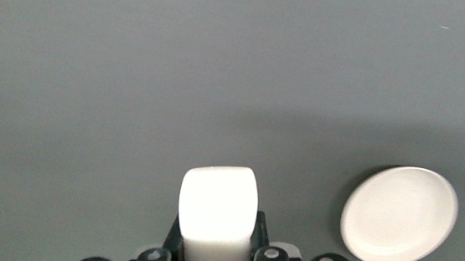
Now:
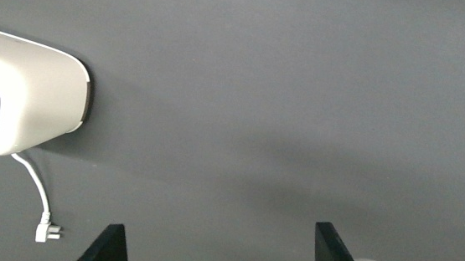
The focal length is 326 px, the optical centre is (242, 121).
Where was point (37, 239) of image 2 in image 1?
out of view
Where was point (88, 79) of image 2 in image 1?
out of view
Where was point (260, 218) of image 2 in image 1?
[100, 159]
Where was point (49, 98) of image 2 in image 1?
out of view
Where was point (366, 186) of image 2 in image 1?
[200, 100]
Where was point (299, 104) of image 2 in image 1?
[99, 20]
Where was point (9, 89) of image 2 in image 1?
out of view
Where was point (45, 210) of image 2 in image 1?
out of view
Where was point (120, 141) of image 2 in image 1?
out of view
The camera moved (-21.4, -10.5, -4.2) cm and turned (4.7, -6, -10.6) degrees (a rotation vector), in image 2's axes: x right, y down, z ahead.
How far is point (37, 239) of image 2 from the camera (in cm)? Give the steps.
In image 1: out of view, so can't triangulate
Estimated depth ≈ 60.1 cm
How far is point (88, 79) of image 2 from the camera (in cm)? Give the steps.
In image 1: out of view, so can't triangulate
Estimated depth ≈ 52.8 cm
